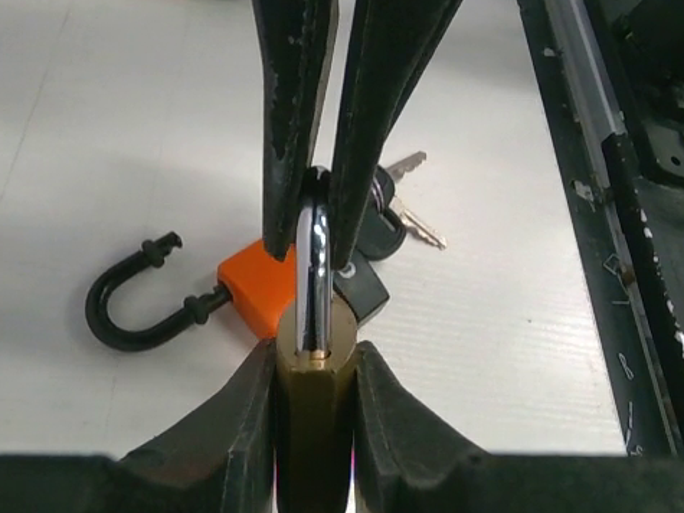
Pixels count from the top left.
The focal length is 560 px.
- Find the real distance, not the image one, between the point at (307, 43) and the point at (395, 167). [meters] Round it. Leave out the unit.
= 0.16
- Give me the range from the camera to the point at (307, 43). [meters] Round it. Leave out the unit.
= 0.09
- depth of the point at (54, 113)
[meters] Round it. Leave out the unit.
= 0.21
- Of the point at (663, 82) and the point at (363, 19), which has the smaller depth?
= point at (363, 19)
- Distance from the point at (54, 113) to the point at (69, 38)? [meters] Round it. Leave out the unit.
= 0.04
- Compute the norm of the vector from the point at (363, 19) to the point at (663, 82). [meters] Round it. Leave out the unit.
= 0.32
